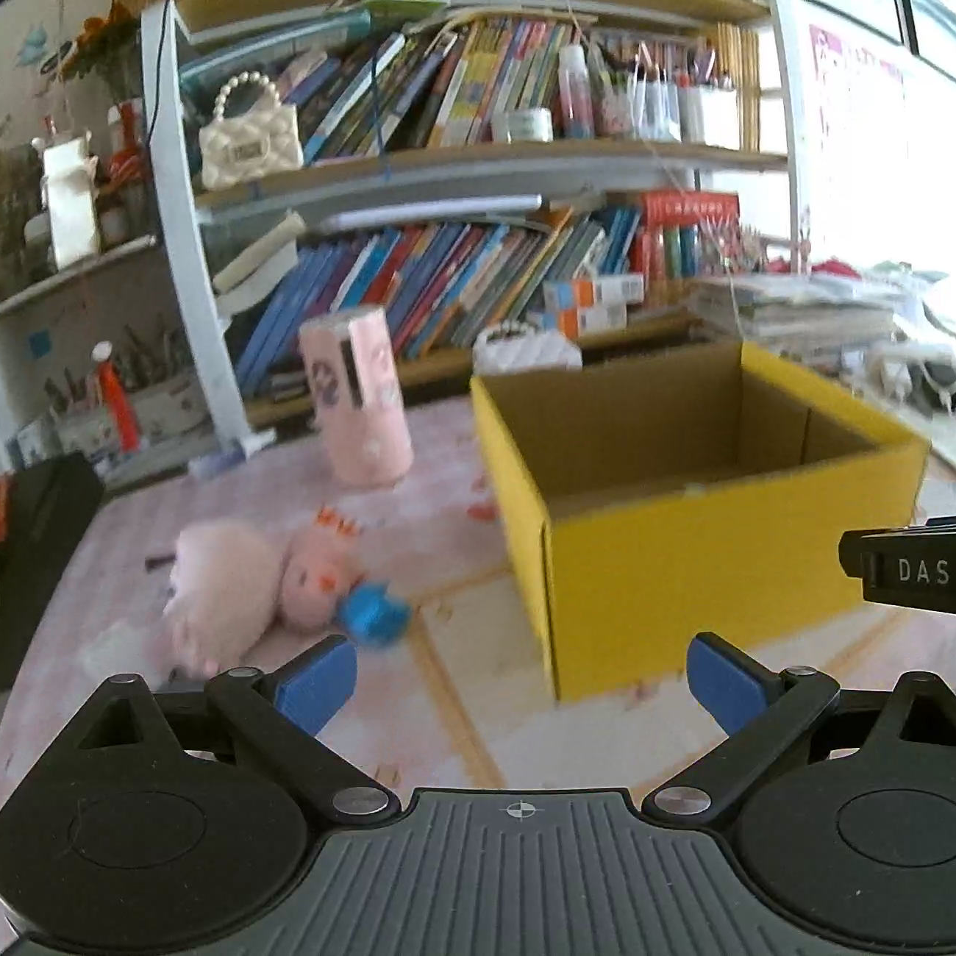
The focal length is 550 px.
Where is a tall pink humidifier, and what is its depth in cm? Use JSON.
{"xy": [347, 353], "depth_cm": 44.7}
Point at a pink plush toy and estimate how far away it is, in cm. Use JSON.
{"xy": [323, 572], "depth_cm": 34.5}
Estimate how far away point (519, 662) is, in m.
0.317
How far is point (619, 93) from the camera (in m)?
0.609
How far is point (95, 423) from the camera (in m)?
0.655
